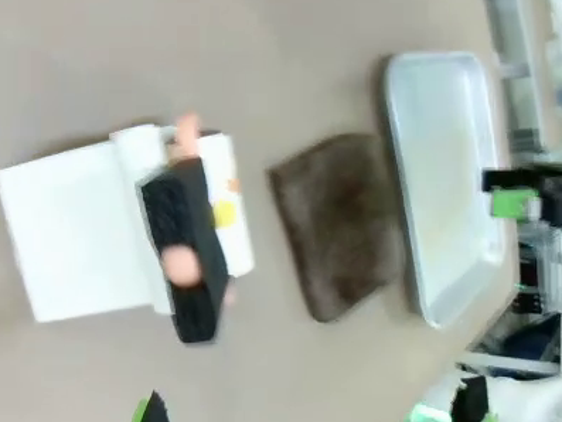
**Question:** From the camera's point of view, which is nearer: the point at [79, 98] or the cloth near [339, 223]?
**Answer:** point at [79, 98]

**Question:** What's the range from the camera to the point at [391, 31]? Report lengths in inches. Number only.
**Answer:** 24.6

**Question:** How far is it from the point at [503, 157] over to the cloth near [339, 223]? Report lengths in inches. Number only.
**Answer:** 20.6

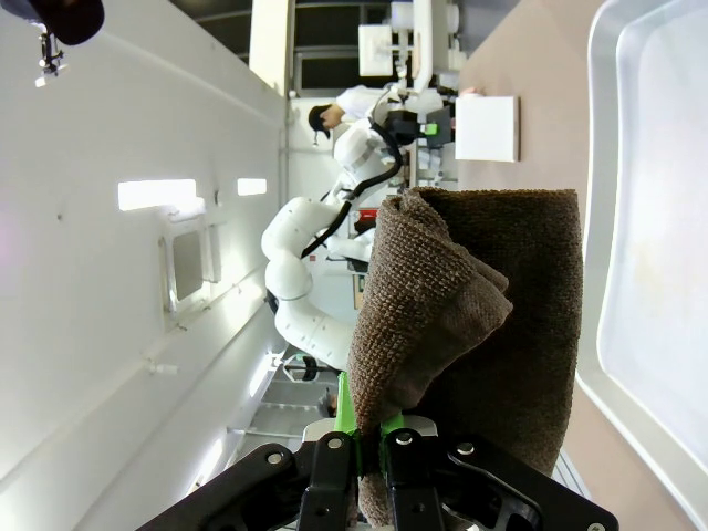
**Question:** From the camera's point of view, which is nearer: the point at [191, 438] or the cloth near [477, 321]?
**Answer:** cloth near [477, 321]

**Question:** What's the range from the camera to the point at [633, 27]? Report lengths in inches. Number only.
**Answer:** 9.7

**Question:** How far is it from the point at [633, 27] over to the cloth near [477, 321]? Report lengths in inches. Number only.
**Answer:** 13.7

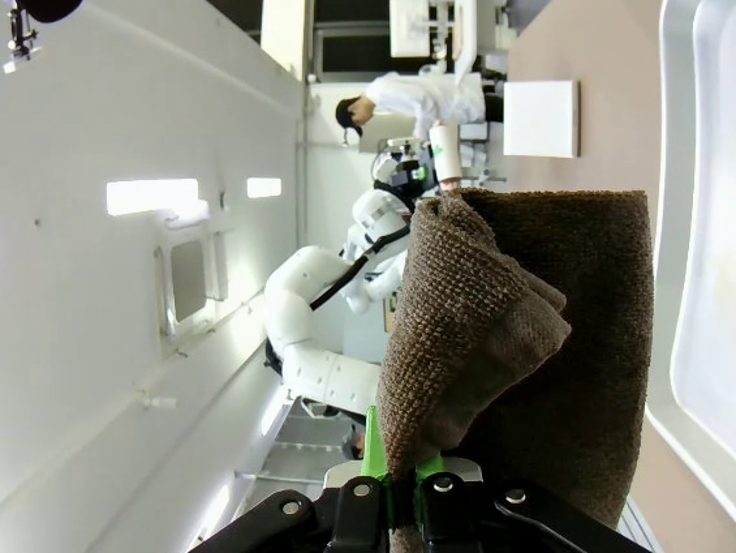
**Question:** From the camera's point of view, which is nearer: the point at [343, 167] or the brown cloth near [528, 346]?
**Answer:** brown cloth near [528, 346]

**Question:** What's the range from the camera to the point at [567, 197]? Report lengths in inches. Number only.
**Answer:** 4.5

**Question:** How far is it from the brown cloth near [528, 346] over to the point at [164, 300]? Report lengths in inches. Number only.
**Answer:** 117.4

